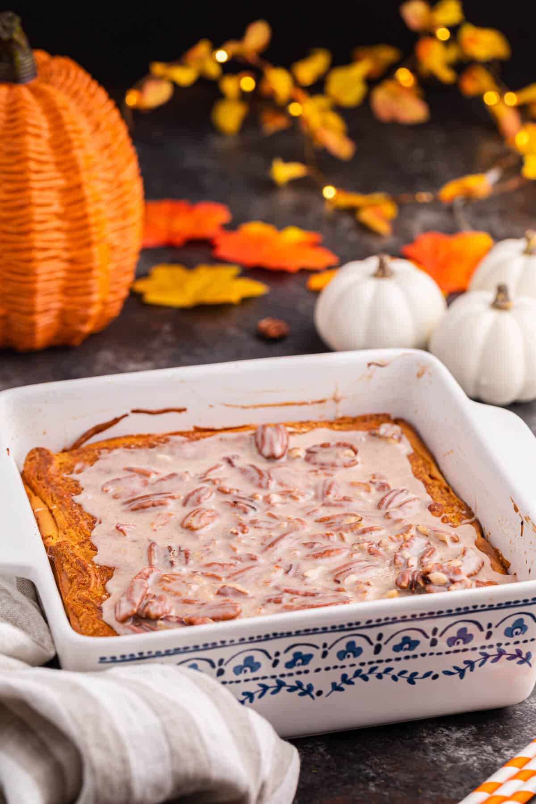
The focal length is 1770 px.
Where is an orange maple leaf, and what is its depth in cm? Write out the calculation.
Location: (272, 247)
Edges: (213, 240), (337, 258)
Span in the image = sqrt((337 - 213)^2 + (258 - 240)^2) = 125 px
Real span ≈ 8.0 cm
Distance from the camera = focal length * real span / span in the image = 1770 * 8.0 / 125 = 113.3 cm
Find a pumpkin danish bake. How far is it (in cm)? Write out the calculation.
Location: (252, 522)
Edges: (39, 526), (473, 518)
Span in the image = sqrt((473 - 39)^2 + (526 - 518)^2) = 434 px
Real span ≈ 20.2 cm
Distance from the camera = focal length * real span / span in the image = 1770 * 20.2 / 434 = 82.4 cm
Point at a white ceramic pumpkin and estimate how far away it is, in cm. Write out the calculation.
Location: (378, 305)
Edges: (314, 313), (443, 297)
Span in the image = sqrt((443 - 314)^2 + (313 - 297)^2) = 130 px
Real span ≈ 7.2 cm
Distance from the camera = focal length * real span / span in the image = 1770 * 7.2 / 130 = 98.0 cm
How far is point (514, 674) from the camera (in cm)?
77.2
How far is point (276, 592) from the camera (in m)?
0.778
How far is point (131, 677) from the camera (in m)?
0.710
